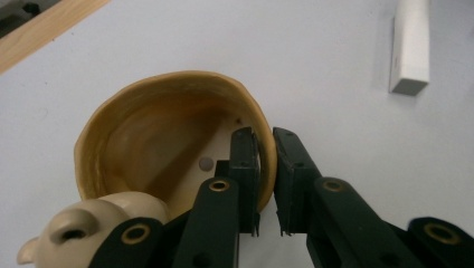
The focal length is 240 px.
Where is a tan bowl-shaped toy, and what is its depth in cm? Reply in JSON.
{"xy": [169, 139], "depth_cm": 15.7}
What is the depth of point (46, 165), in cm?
18.8
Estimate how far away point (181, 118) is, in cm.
15.2
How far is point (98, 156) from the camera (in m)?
0.12
